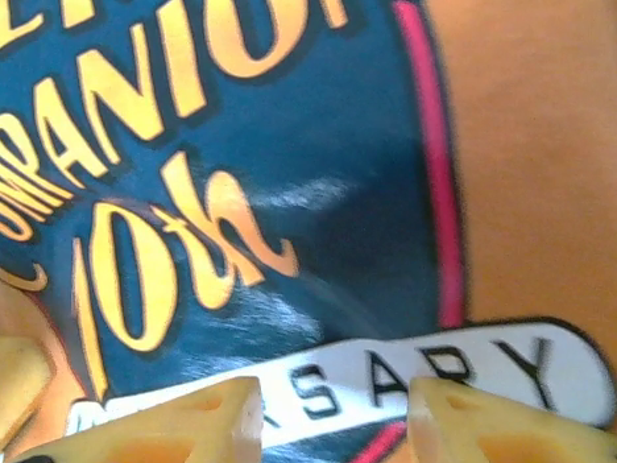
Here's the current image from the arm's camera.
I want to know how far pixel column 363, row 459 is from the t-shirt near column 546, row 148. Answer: 66 mm
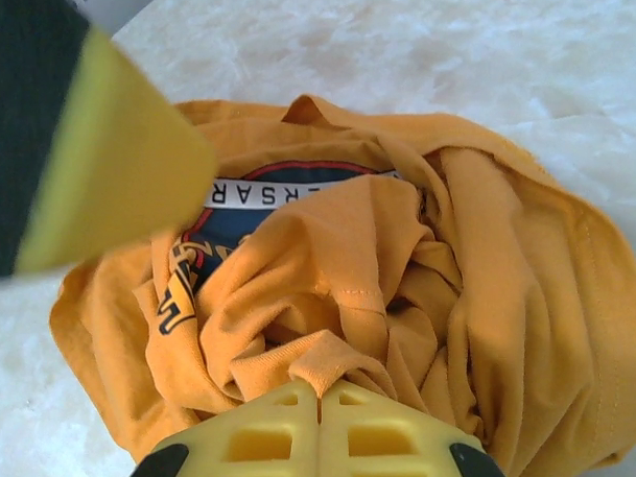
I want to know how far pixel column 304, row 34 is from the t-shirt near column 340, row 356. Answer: 428 mm
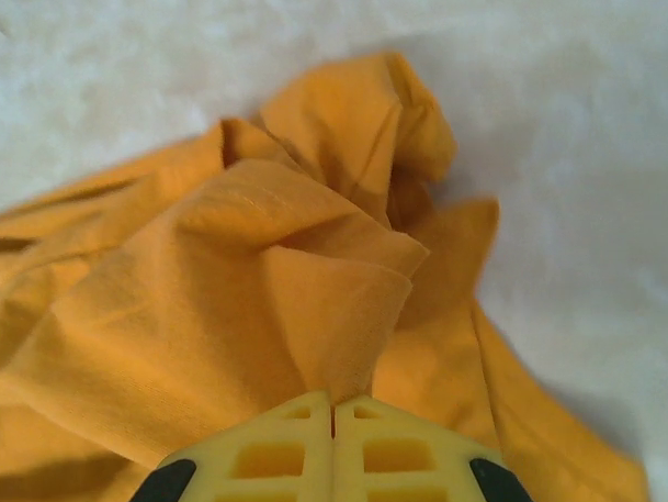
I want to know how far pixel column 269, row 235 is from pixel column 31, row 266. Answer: 138 mm
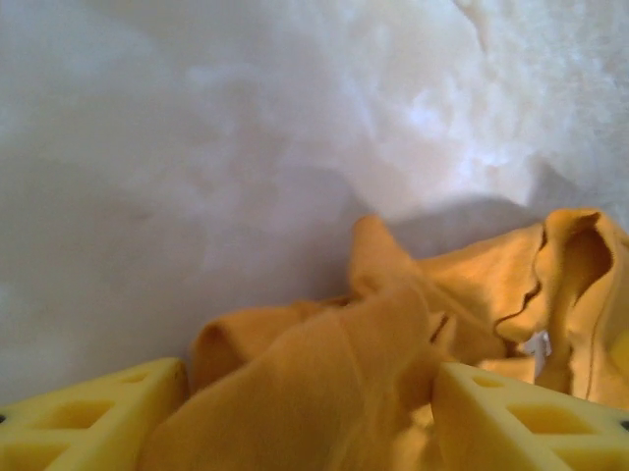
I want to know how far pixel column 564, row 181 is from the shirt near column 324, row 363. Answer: 201 mm
